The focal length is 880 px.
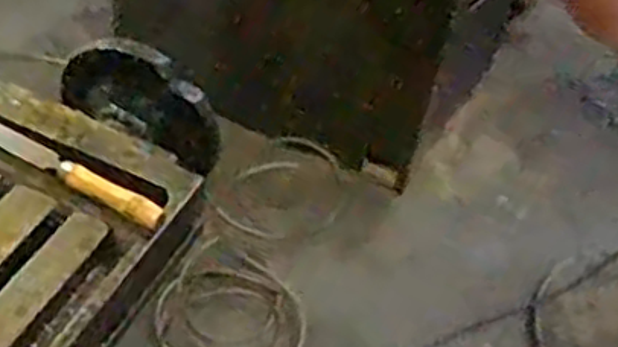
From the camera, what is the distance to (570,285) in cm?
177.2

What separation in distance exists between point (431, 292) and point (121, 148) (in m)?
1.27

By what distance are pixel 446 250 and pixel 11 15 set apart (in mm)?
1266

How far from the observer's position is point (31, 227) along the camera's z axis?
1.940ft

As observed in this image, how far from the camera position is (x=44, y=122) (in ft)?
2.21

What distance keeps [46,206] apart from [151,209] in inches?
2.92

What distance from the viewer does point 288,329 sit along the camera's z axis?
1.70 metres

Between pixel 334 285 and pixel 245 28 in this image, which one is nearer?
pixel 334 285

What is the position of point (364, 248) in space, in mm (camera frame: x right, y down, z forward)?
(115, 159, 1856)

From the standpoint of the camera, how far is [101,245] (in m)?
0.61

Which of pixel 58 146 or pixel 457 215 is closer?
pixel 58 146

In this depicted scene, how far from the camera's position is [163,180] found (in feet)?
2.10

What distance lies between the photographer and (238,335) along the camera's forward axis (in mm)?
1663

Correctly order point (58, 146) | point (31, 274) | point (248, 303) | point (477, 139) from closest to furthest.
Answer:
point (31, 274) → point (58, 146) → point (248, 303) → point (477, 139)

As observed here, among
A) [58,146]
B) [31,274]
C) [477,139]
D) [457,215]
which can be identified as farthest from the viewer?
[477,139]

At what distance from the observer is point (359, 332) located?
1.77 metres

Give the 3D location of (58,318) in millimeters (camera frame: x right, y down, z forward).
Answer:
(-166, 96, 570)

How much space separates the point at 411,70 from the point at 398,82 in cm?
4.7

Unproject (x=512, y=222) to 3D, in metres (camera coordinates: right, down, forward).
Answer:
(0.433, 0.109, 1.935)

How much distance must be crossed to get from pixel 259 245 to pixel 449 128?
0.60 metres

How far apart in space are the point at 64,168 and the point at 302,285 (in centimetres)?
116.0

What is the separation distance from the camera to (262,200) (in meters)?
2.01
